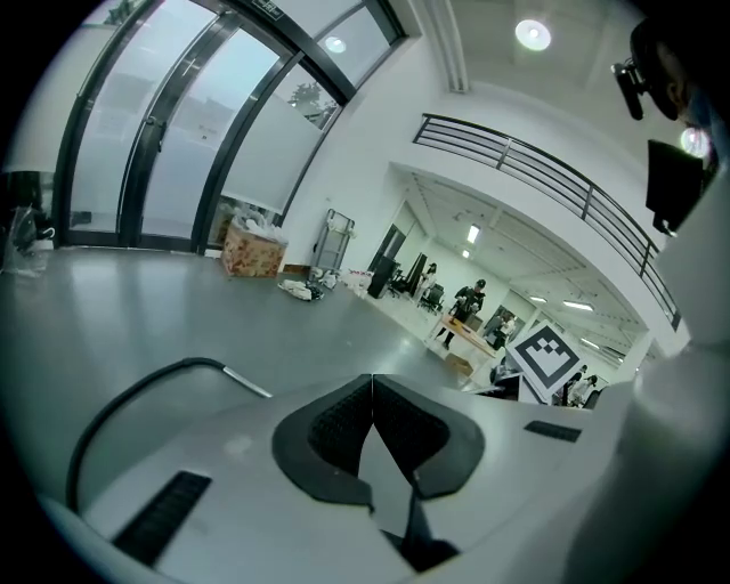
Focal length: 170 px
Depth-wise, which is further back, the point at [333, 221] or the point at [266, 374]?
My answer is the point at [333, 221].
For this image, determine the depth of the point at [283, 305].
Somewhere near 167 cm.
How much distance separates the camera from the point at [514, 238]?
The depth is 307 cm.
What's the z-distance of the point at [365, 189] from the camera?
270 cm, roughly.
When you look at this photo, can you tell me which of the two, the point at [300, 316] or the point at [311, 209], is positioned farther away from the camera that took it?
My answer is the point at [311, 209].
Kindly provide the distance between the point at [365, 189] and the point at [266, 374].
Around 294 cm, point to point.
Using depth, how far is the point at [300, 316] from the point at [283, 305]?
That's roughly 22 cm.
